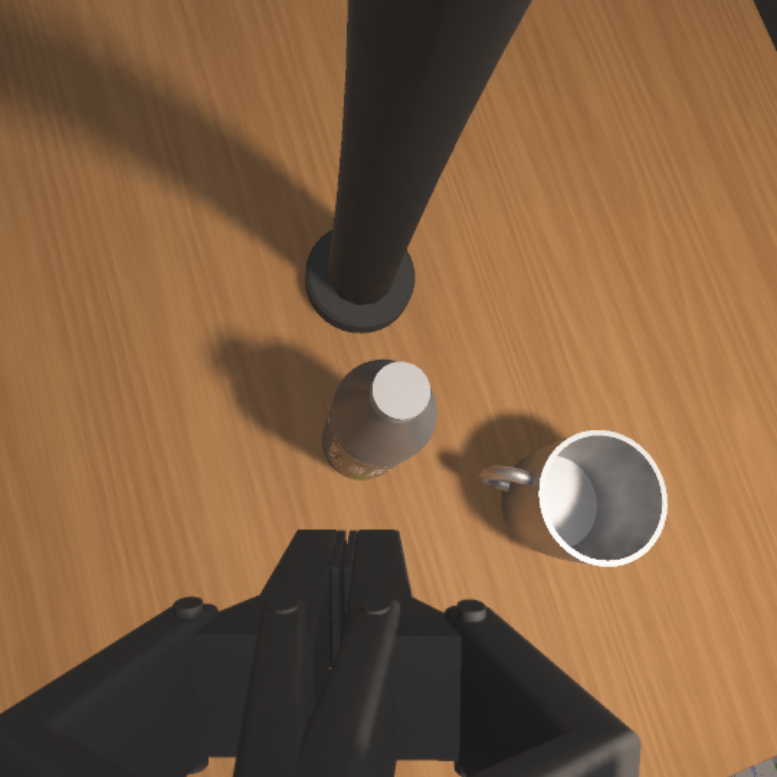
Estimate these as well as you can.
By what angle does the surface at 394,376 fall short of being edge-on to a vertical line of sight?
Roughly 90 deg
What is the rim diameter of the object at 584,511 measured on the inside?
Roughly 8.4 cm
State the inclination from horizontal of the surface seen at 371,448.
Roughly 65 deg
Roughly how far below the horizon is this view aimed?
Roughly 76 deg
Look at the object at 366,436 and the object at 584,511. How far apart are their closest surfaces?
Roughly 5.6 cm
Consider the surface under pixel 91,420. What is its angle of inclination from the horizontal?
Roughly 0 deg
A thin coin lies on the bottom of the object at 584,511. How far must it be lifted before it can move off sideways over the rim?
Roughly 9.1 cm
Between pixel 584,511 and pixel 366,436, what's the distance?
Roughly 25.0 cm
